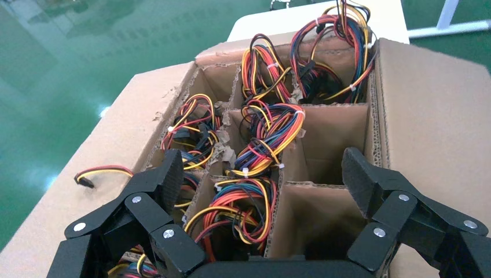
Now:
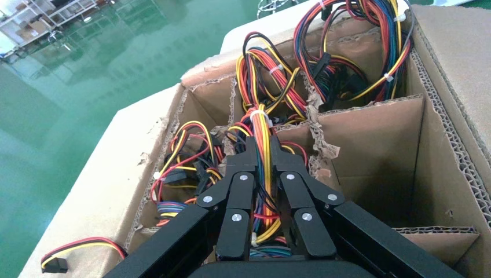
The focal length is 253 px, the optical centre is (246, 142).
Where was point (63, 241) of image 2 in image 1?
[87, 168]
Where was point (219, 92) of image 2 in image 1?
[225, 75]
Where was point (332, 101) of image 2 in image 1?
[311, 98]
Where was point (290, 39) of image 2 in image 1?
[289, 43]
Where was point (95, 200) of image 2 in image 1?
[115, 142]
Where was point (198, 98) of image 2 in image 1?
[207, 76]
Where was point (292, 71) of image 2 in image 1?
[284, 69]
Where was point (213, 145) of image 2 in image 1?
[215, 115]
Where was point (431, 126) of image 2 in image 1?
[369, 126]
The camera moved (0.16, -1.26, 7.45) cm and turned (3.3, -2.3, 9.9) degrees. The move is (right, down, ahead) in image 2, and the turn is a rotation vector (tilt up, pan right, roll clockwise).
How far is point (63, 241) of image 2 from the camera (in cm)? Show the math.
Match in image 1: (87, 168)
Lens distortion: small
Without the rotation = (87, 168) rotated by (-3.3, 2.3, -9.9) degrees = (107, 208)
Disparity in x = 107 - 63 = 44 px
Pixels from centre = 107 - 246 = -139 px
Depth = (focal length * move right - pixels from centre * move ahead) / disparity = (253 * 0.16 - (-139) * 7.45) / 44 = (40.48 - (-1035.55)) / 44 = 1076.03 / 44 = 24.5 cm
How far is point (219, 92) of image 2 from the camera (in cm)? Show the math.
Match in image 1: (225, 75)
Lens distortion: small
Without the rotation = (225, 75) rotated by (-3.3, 2.3, -9.9) degrees = (226, 94)
Disparity in x = 226 - 219 = 7 px, too small to triangulate
Depth by eye ≈ 31.9 cm
